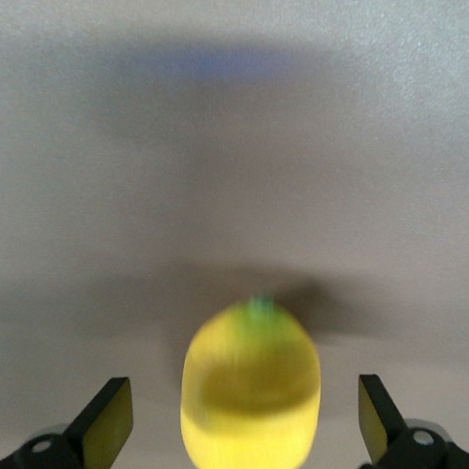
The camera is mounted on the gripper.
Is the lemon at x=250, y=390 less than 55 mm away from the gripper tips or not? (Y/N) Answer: Y
